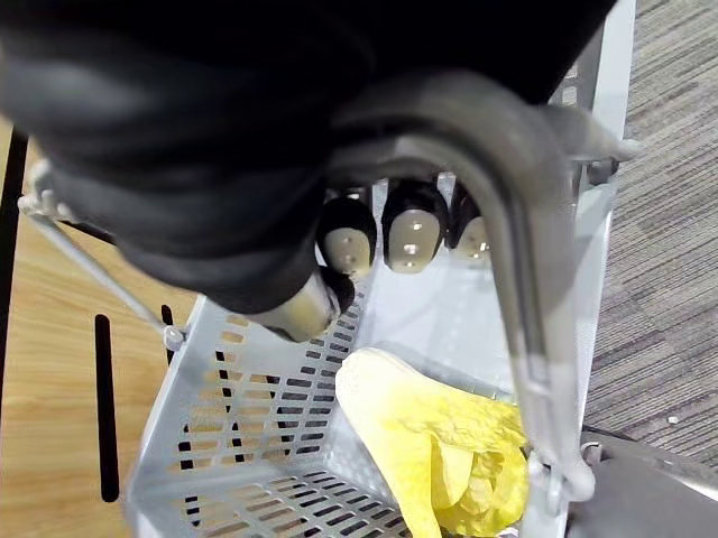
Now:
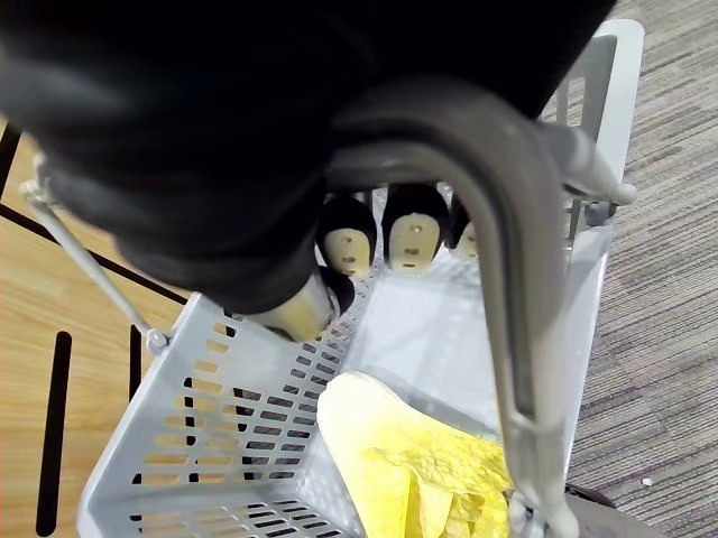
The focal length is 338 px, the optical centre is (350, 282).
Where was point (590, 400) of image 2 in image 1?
[613, 346]
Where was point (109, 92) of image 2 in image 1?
on the gripper
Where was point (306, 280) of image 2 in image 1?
on the gripper
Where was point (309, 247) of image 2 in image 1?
on the gripper
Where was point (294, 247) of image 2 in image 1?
on the gripper
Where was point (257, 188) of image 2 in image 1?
on the gripper
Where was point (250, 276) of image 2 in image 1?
on the gripper
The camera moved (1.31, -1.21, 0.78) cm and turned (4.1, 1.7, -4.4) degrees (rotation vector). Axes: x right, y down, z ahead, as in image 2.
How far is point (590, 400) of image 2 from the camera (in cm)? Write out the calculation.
Same point in image 1: (613, 346)
Lens distortion: small
With the camera's turn undone = (613, 346) rotated by (-4.1, -1.7, 4.4) degrees = (595, 389)
Shift in y = 389 − 400 = -11 px
Pixels from centre = 389 − 282 = 107 px
Depth = (focal length × move down − pixels from centre × move ahead) ÷ shift = (338 × (-1.21) − 107 × 0.78) ÷ (-11) = (-408.98 − 83.46) ÷ (-11) = -492.44 ÷ (-11) = 44.8 cm
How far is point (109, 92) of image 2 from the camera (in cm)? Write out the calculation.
Same point in image 1: it moves with the camera, so can't triangulate
Estimated depth ≈ 4.0 cm
